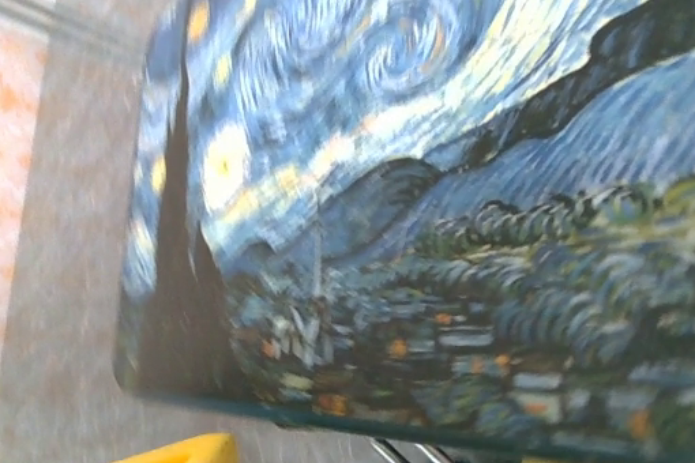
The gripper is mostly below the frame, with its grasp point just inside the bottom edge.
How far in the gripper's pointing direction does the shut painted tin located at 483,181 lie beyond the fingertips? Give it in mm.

About 12 millimetres along the axis.

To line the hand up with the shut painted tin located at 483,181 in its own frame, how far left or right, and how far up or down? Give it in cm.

Shift 1.6 centimetres right and 4.7 centimetres up.

